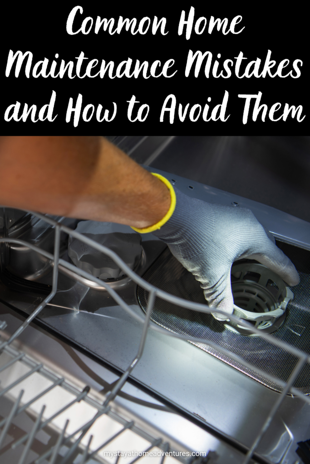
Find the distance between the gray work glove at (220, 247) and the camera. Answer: 64.1 cm
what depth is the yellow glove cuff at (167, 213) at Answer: 59.1 cm
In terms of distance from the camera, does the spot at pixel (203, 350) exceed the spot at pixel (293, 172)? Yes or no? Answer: no
